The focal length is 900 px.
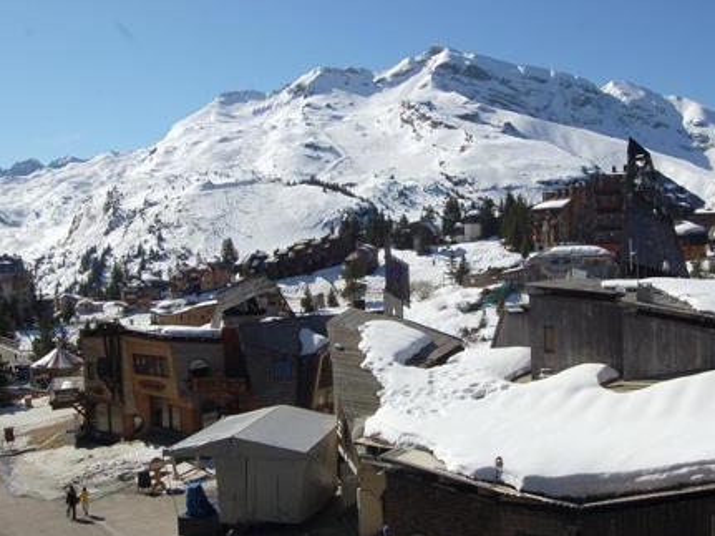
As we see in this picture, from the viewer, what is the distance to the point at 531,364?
20982 mm

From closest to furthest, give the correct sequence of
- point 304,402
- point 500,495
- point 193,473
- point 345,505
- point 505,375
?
point 500,495, point 505,375, point 345,505, point 193,473, point 304,402

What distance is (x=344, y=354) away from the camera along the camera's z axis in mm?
29072

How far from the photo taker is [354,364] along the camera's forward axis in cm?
2770

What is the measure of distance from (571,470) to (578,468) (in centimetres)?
11

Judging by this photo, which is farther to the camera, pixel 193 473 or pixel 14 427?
pixel 14 427

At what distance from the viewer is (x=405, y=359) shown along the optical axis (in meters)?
26.1

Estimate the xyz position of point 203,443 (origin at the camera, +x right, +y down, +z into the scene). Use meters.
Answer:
(-4.14, 4.73, 24.49)

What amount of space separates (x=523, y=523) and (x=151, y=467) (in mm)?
20855

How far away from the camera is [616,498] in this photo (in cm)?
1357

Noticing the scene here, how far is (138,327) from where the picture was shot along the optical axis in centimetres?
4409

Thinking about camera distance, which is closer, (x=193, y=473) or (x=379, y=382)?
(x=379, y=382)

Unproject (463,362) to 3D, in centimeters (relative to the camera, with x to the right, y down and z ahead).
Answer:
(277, 247, 2335)

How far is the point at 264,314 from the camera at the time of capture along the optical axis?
47.8 metres

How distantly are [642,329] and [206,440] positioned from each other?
40.5 feet

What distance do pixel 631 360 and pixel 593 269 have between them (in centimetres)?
2917

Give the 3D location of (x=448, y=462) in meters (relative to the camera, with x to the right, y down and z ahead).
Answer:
(1.60, 3.40, 15.76)

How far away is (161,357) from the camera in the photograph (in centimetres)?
4195

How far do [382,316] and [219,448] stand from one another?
10660mm

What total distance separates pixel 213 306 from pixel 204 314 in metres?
0.88

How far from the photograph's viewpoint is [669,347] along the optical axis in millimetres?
17999

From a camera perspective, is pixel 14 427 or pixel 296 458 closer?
pixel 296 458

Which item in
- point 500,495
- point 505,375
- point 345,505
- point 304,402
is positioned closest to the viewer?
point 500,495
